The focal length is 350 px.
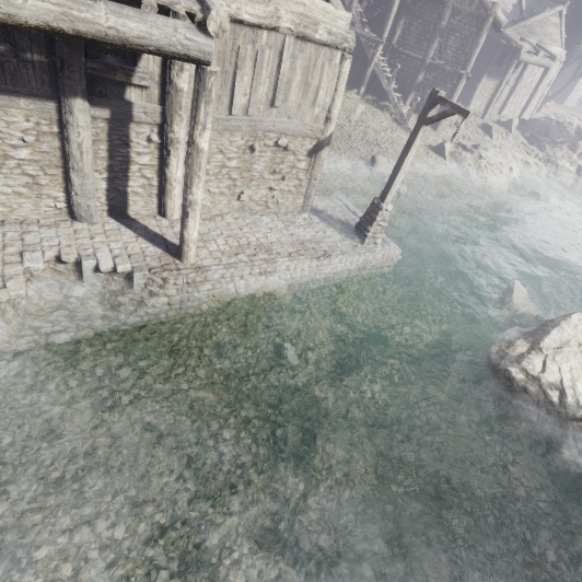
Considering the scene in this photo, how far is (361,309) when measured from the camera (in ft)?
36.6

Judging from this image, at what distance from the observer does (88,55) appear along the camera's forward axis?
6927mm

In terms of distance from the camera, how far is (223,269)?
29.8 feet

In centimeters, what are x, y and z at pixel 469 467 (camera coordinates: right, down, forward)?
(415, 407, 815)

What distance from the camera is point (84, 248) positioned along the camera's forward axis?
8.41 m

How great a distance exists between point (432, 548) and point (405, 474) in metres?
1.29

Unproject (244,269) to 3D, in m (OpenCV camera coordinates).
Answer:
(-1.22, -0.59, 9.32)

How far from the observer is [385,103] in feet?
74.1

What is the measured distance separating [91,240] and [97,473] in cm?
521

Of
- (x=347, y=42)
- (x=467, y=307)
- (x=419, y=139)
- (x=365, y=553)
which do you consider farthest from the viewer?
(x=467, y=307)

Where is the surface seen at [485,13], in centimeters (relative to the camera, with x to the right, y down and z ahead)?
(1096, -1567, 1872)

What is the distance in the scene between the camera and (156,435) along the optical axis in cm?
710

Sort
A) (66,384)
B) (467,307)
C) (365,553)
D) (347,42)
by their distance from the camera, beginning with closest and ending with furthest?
(365,553) < (66,384) < (347,42) < (467,307)

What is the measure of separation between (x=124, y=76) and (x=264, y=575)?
32.4 feet

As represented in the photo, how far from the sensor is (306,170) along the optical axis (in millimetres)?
11765

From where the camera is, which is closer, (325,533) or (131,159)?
(325,533)

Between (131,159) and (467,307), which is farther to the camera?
(467,307)

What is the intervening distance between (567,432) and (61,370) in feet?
38.2

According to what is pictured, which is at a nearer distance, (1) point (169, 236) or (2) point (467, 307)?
(1) point (169, 236)

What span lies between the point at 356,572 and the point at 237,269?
22.0 feet

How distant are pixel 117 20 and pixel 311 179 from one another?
25.1ft

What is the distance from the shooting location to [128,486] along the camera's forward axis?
6.39 m

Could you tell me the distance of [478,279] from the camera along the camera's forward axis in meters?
14.1
